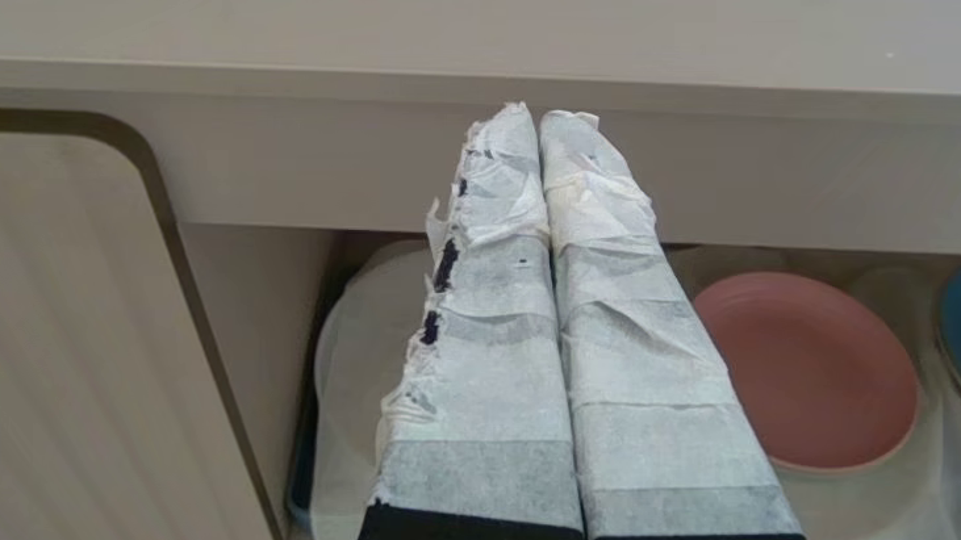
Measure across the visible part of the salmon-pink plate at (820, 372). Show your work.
Actual span ~ 18.7 cm
Edge pixels: (772, 272), (867, 467)
Span in the image = sqrt((867 - 772)**2 + (467 - 272)**2) = 217 px
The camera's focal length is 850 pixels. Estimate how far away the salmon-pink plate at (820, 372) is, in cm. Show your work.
Distance = focal length * actual span / span in the image = 850 * 18.7 / 217 = 73.2 cm
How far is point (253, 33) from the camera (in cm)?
34.4
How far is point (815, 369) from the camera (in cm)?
73.2
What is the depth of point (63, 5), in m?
0.357
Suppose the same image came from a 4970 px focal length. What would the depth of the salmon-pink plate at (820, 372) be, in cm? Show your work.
Distance = focal length * actual span / span in the image = 4970 * 18.7 / 217 = 428.3 cm
